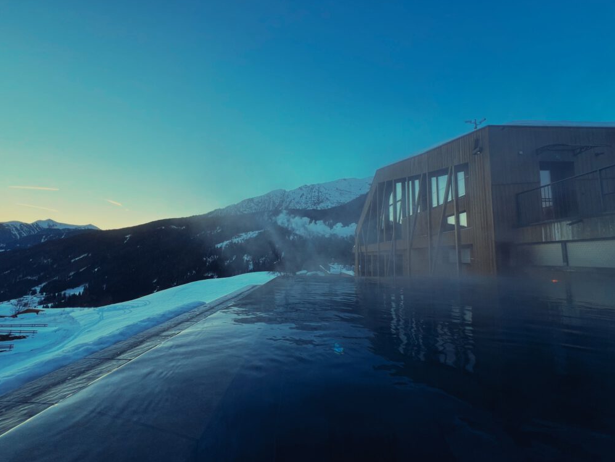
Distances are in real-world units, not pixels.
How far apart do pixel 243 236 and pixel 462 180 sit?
226 feet

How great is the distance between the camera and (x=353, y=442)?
1.23m

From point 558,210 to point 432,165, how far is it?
177 inches

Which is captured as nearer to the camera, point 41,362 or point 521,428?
point 521,428

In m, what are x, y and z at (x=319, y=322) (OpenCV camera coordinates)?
(0.14, 1.09, 3.46)

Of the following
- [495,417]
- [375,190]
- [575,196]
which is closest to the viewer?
[495,417]

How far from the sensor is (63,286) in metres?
72.3

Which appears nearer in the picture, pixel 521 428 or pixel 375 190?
pixel 521 428

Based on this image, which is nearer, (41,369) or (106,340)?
(41,369)

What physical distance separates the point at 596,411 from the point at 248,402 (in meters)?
1.73

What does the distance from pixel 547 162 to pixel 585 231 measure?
3564 mm

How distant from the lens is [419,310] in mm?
4183

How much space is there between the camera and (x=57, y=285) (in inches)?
2888

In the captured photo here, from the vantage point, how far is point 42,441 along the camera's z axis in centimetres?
120

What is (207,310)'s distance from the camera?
4.53 meters

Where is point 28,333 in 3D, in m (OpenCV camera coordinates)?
(-8.12, 2.98, 8.42)

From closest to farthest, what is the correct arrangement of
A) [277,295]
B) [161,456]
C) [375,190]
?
[161,456], [277,295], [375,190]

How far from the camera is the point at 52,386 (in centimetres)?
176

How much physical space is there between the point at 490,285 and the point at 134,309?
28.3ft

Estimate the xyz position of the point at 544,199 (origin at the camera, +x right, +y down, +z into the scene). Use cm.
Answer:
(655, -86, 816)

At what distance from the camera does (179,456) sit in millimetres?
1128

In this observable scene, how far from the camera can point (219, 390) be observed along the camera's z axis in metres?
1.70

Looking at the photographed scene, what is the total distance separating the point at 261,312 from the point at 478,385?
3.09m
